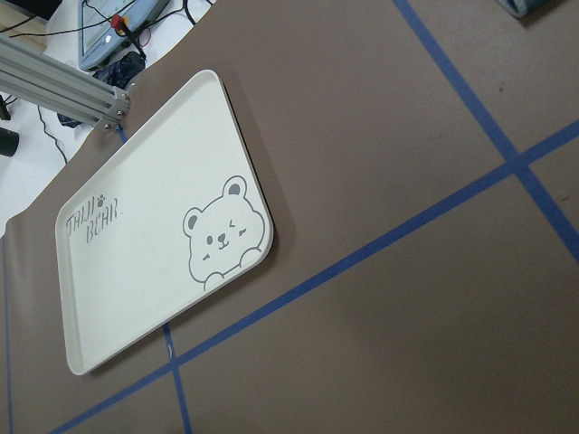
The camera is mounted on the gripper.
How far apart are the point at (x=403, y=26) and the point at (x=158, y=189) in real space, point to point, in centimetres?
About 35 centimetres.

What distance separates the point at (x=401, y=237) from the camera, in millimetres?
About 339 millimetres.

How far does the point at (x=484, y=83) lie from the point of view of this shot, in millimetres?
About 323 millimetres.

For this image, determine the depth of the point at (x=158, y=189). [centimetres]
About 54 centimetres.

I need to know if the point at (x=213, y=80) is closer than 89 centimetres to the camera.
Yes.

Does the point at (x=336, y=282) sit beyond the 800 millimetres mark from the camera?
No.

